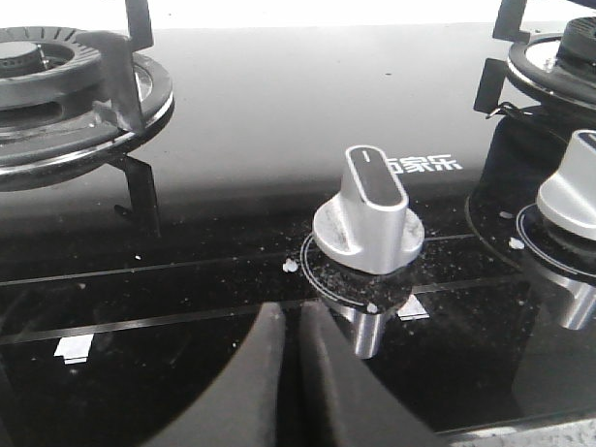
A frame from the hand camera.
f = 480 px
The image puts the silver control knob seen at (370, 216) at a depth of 6.4 inches.
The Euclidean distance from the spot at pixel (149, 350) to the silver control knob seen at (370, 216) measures 3.4 inches.
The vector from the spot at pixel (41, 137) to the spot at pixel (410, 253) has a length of 8.1 inches.
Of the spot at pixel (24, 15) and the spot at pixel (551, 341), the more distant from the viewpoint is the spot at pixel (24, 15).
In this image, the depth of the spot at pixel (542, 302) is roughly 7.2 inches.
